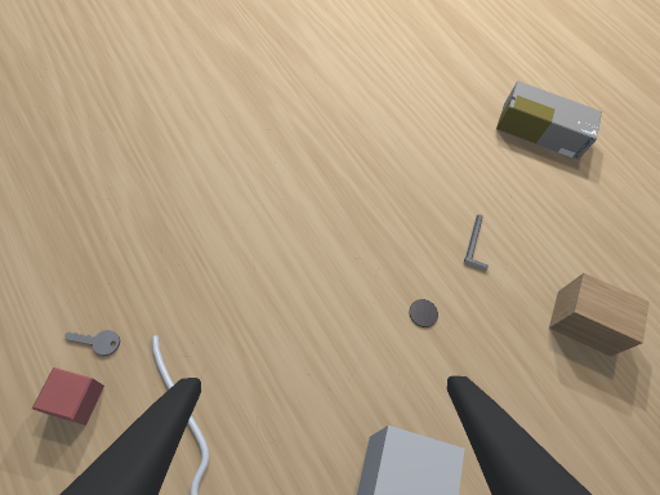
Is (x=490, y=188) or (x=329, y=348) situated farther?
(x=490, y=188)

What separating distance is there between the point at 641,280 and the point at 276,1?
46.7cm

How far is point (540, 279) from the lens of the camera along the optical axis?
416mm

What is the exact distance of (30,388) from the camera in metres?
0.337

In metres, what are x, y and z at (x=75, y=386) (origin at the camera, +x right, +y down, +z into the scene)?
(-0.165, 0.090, 0.315)

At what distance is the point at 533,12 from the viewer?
581 millimetres

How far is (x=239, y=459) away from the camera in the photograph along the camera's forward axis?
0.329m

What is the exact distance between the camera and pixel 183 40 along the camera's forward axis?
502 millimetres

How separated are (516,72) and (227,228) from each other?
0.360 metres

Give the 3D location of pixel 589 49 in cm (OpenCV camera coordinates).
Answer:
(30.0, -22.9, 56.1)

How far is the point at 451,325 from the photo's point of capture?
38.9cm

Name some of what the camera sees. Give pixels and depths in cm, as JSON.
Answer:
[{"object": "cube", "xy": [68, 396], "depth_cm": 31.1}, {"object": "hex key", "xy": [472, 245], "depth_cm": 41.9}, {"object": "box", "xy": [549, 120], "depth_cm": 45.7}, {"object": "coin", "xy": [423, 313], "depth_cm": 38.9}, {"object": "block", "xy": [410, 464], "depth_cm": 27.9}]

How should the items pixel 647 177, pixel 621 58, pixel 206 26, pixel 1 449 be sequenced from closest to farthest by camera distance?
pixel 1 449 < pixel 647 177 < pixel 206 26 < pixel 621 58

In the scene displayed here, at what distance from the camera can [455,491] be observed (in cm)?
27.5

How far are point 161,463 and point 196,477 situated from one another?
0.253 m

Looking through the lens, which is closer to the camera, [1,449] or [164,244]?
[1,449]

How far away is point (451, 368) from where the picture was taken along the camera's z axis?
37.3 cm

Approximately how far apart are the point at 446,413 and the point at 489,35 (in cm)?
42.5
